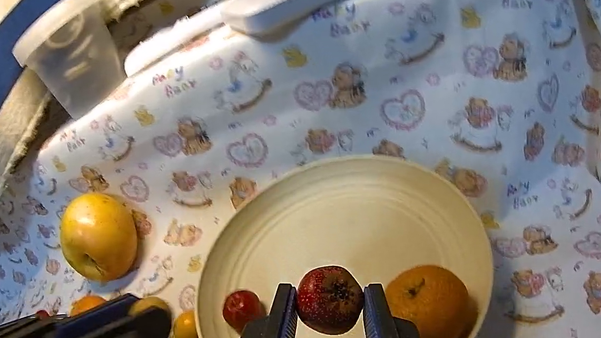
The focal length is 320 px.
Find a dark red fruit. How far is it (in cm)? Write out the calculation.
Position in the image: (331, 297)
Opposite edges: (330, 266), (330, 334)
Span in pixels = 334 - 266 = 68 px
True span ~ 2.5 cm
Depth = focal length * true span / span in pixels = 320 * 2.5 / 68 = 11.8 cm
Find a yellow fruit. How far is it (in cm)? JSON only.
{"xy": [185, 331], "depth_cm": 19.5}
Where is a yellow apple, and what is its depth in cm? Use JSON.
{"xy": [97, 228], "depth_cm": 23.9}
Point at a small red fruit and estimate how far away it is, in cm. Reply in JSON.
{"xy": [243, 307], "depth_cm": 19.7}
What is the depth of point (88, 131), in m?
0.228
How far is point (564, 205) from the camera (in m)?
0.231
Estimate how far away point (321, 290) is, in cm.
11.3
